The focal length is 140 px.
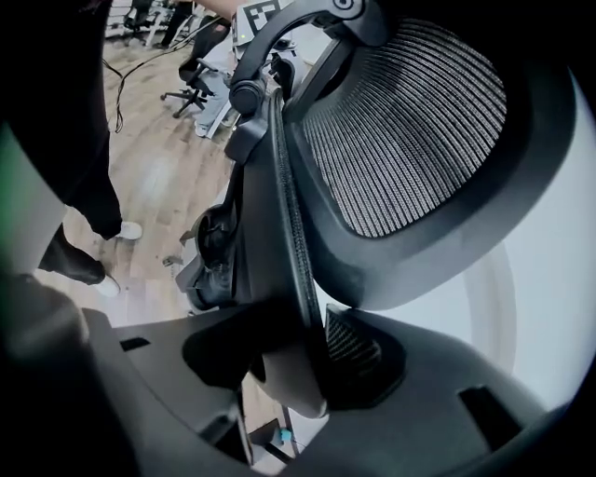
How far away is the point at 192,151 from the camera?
98.6 centimetres

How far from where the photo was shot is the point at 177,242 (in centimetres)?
75.1

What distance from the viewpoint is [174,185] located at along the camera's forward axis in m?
0.813

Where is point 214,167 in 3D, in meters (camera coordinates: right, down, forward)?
(-0.805, -0.667, 1.143)

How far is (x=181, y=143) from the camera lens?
0.903 m

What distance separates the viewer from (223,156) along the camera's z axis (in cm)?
126.2

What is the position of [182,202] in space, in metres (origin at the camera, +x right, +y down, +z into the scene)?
(-0.853, -0.252, 0.837)

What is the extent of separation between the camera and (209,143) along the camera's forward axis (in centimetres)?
115.0

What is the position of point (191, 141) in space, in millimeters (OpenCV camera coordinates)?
(-1029, -918, 992)

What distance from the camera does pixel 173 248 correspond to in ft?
2.367

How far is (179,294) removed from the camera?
0.661 metres

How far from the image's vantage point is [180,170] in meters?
0.869
